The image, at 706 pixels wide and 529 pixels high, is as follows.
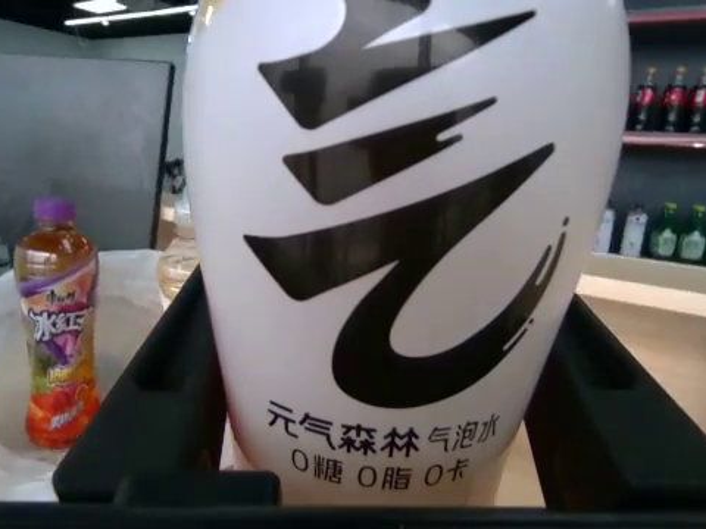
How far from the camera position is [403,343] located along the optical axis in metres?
0.069

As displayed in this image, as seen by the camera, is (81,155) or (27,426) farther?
(81,155)

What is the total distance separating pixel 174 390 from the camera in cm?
8.0

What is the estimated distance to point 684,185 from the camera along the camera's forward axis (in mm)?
1699

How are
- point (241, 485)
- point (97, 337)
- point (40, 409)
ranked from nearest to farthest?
point (241, 485) < point (40, 409) < point (97, 337)

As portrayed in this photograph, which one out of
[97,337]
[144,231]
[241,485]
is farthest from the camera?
[144,231]

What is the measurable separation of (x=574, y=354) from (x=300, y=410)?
0.168 ft

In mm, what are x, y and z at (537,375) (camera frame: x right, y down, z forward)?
(32, 19, 85)

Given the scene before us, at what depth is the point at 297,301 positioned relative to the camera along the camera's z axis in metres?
0.067

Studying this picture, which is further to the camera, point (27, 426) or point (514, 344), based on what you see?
point (27, 426)

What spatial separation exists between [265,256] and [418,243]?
0.021 metres

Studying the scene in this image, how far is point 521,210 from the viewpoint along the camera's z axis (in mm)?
63

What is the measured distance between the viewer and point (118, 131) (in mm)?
712

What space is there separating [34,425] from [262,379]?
45.7 cm

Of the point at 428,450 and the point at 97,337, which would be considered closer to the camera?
the point at 428,450

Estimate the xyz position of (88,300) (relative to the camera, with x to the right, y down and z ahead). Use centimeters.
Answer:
(-23.7, 3.3, 42.0)

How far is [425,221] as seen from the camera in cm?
6.1

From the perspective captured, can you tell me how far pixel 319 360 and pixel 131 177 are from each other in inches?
28.68

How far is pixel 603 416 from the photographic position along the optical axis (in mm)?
76

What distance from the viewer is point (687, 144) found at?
1.622 meters

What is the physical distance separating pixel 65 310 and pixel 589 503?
0.436m

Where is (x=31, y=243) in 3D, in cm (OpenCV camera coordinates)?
(-27.5, -1.8, 39.8)

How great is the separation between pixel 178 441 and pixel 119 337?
0.511 metres
